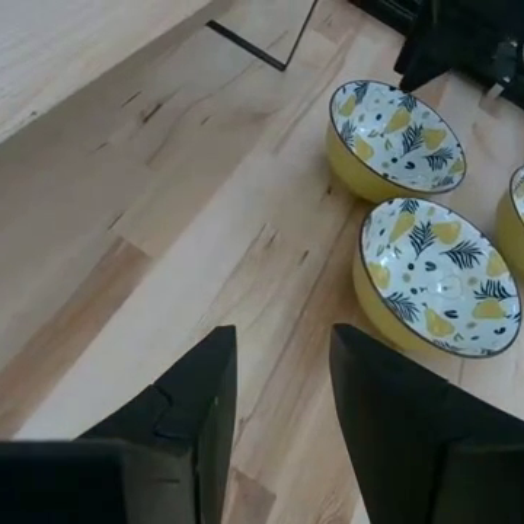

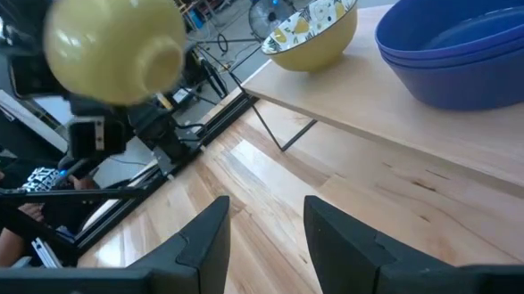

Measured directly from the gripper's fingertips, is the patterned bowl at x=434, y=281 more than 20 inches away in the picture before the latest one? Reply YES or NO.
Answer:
NO
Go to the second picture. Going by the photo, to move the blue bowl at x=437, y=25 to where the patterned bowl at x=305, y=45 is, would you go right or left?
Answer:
Left
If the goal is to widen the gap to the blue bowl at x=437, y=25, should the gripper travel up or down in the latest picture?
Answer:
Down
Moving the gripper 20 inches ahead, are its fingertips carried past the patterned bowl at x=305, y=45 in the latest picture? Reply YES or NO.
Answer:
YES
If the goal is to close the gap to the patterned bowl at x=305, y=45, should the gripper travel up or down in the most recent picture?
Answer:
Up
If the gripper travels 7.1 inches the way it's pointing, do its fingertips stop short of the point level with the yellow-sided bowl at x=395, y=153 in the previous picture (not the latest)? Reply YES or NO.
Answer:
YES
